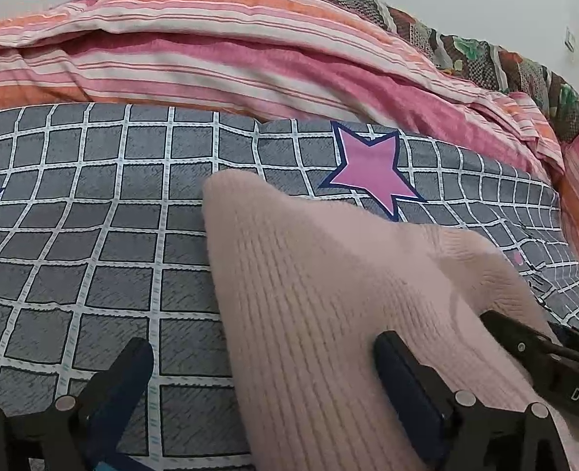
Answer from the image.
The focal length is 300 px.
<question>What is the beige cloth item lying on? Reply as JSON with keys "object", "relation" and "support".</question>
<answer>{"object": "beige cloth item", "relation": "on", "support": "grey checked fabric"}</answer>
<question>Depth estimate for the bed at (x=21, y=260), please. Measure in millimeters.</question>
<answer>139 mm.</answer>
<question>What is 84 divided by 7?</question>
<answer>It's 12.</answer>
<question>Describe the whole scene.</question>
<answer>A rumpled beige cloth item lies on a dark grey fabric with a light checked pattern and a purple star. Behind it is bunched pink and orange striped fabric, with some camouflage-patterned cloth at the upper right. Black gripper parts show along the bottom and right edges.</answer>
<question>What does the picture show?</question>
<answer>A beige cloth item on grey checked fabric, with striped pink fabric behind it and black gripper parts at the edges.</answer>
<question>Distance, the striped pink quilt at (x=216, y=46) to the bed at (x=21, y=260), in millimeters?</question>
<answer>265 mm.</answer>
